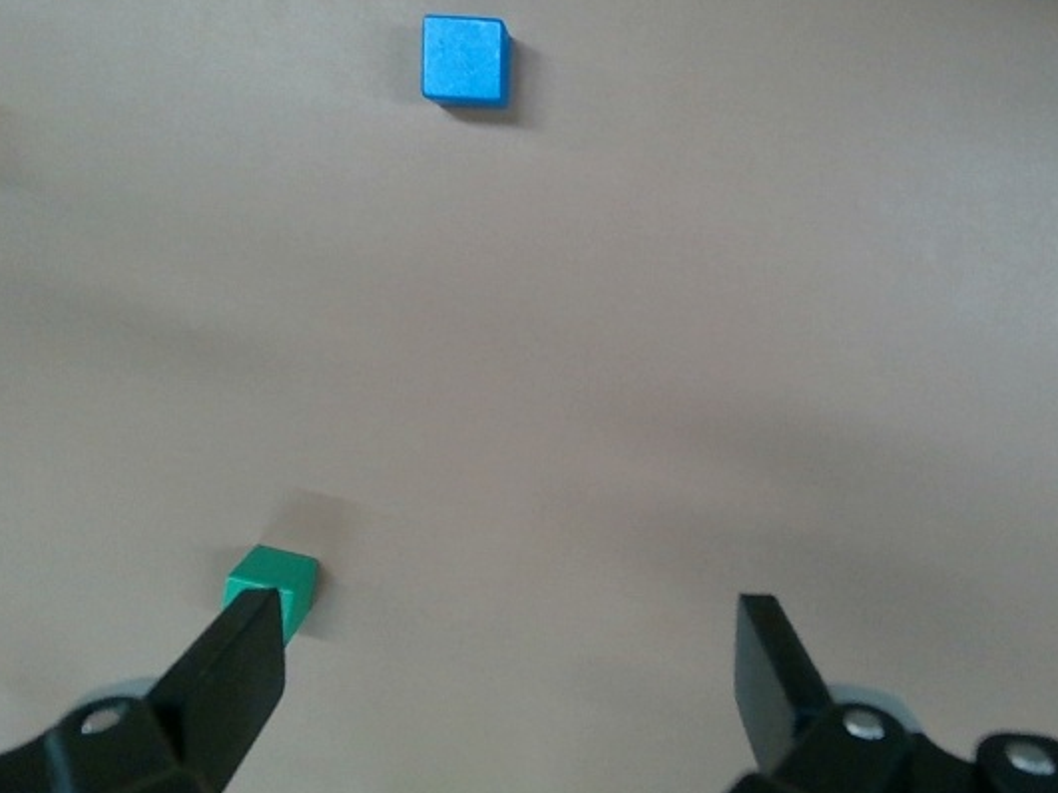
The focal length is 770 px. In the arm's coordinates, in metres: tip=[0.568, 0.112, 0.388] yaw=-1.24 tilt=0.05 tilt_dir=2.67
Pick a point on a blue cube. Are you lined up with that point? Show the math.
Blue cube: at (465, 48)
Where the gripper would land: (566, 334)
Offset right in the image ≈ -0.057 m
Offset up in the image ≈ 0.185 m
Image right, in the arm's axes = (cos(yaw), sin(yaw)) = (cos(-1.24), sin(-1.24)) = (0.325, -0.946)
Image up, in the arm's axes = (-sin(yaw), cos(yaw)) = (0.946, 0.325)
Move = offset right × image right + offset up × image up = -0.057 × (0.325, -0.946) + 0.185 × (0.946, 0.325) = (0.156, 0.114) m
New position = tip + move = (0.568, 0.112) + (0.156, 0.114) = (0.724, 0.226) m
Length of the move = √(0.156² + 0.114²) = 0.193 m
Lined up (within 0.02 m)? 0.193 ≥ 0.02, so no
